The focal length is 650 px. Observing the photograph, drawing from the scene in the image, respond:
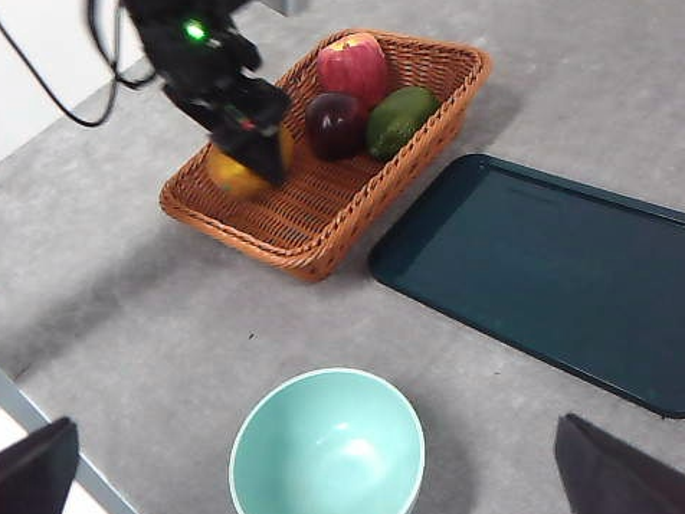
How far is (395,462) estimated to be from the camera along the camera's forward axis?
0.418m

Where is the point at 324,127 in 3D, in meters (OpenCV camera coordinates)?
(-0.017, -0.118, 0.597)

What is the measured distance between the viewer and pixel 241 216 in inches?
24.25

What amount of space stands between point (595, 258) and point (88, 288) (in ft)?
1.464

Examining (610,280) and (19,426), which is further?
(19,426)

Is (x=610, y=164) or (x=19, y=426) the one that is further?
(x=610, y=164)

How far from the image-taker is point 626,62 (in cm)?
64.6

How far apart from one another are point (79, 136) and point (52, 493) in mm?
762

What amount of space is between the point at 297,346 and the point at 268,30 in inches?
20.05

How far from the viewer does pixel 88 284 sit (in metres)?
0.613

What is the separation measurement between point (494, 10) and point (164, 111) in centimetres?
40.2

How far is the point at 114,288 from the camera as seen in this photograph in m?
0.601

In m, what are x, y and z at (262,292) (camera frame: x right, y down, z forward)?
(-0.069, 0.031, 0.555)

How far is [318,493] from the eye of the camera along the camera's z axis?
1.373ft

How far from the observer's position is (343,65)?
623 mm

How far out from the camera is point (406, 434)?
412mm

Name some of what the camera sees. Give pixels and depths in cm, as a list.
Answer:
- plate (579,277): 48.9 cm
- red apple (351,66): 62.1 cm
- basket (308,205): 60.2 cm
- dark purple fruit (334,124): 59.4 cm
- bowl (330,461): 43.1 cm
- green fruit (402,118): 57.4 cm

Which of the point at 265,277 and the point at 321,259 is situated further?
the point at 265,277
